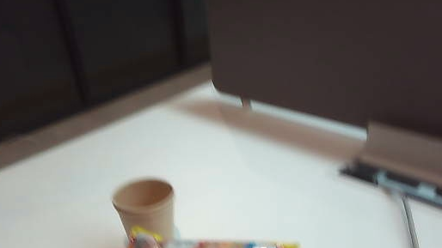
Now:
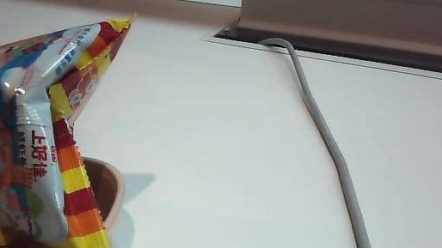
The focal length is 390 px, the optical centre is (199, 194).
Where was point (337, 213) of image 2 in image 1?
out of view
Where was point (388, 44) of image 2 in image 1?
out of view
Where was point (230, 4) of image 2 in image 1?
[352, 137]
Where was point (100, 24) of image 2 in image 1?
[276, 247]
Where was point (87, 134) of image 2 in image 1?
out of view
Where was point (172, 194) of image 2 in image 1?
out of view
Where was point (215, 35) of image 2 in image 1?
[340, 170]
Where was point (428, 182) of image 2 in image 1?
out of view
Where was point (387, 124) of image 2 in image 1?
out of view
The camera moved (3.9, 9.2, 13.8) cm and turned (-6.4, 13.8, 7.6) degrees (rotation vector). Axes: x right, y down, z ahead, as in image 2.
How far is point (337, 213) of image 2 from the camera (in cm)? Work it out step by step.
Match in image 1: out of view, so can't triangulate
Depth ~ 28.0 cm
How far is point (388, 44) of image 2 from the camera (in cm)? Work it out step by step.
Match in image 1: out of view, so can't triangulate
Depth ~ 52.0 cm
